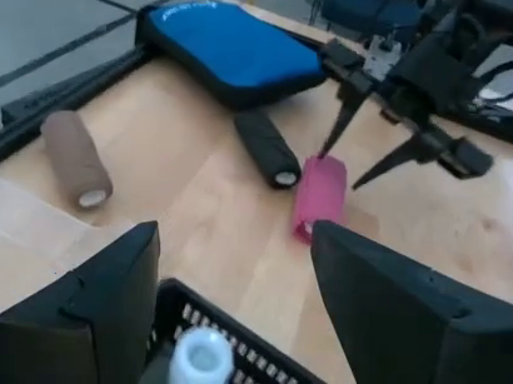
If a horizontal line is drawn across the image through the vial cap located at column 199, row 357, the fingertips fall above it.
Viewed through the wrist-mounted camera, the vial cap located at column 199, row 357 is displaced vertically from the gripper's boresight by 5 inches down.
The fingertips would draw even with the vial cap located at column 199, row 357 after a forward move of 3 inches.
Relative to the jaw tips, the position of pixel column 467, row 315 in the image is lower.
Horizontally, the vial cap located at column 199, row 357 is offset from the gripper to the left.
